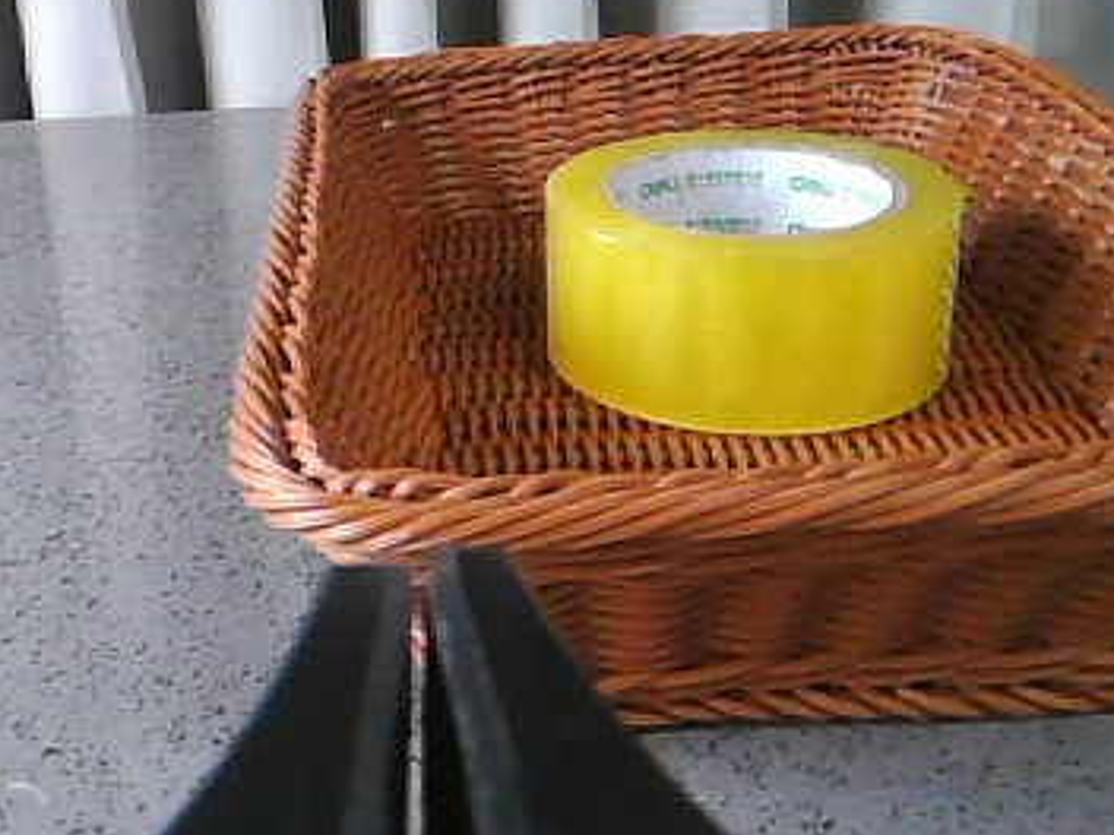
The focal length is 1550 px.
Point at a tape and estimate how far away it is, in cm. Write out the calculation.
Location: (745, 279)
Edge pixels: (549, 281), (954, 281)
Size in the image = 954 - 549 = 405 px
Physical size ≈ 10.6 cm
Distance from the camera = focal length * physical size / size in the image = 1550 * 10.6 / 405 = 40.6 cm
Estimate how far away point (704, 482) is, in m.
0.269
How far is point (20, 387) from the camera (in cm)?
47.9
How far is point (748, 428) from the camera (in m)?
0.400
